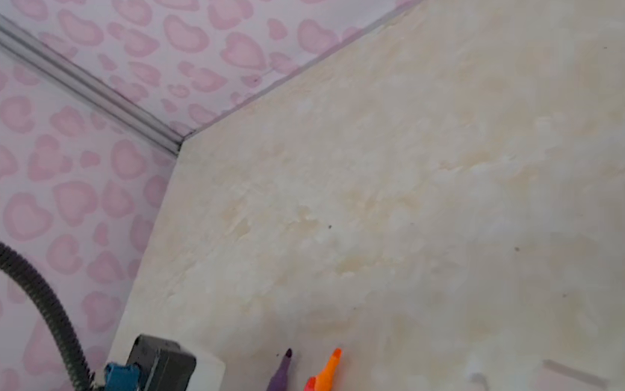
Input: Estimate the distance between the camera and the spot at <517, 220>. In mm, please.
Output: 365 mm
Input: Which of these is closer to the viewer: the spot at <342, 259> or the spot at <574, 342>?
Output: The spot at <574, 342>
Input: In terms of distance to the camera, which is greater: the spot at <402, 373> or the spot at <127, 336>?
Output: The spot at <127, 336>
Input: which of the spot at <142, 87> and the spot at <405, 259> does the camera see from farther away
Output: The spot at <142, 87>
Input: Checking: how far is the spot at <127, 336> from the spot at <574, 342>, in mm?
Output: 607 mm
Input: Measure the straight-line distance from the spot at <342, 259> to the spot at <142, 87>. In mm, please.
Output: 561 mm
